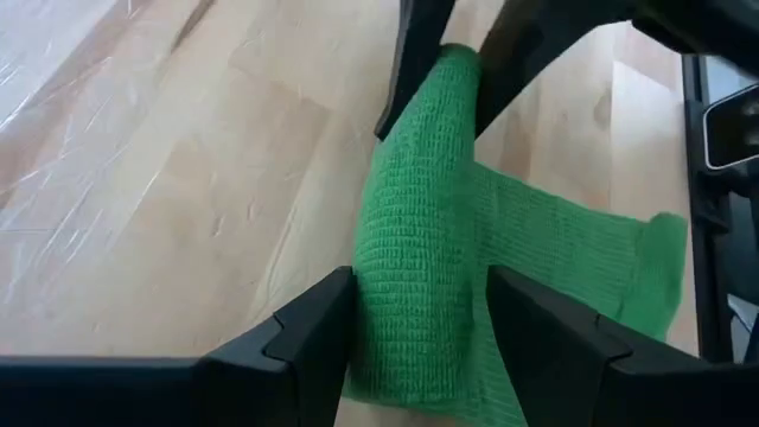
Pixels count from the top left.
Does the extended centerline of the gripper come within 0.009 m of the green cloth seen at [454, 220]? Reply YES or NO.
NO
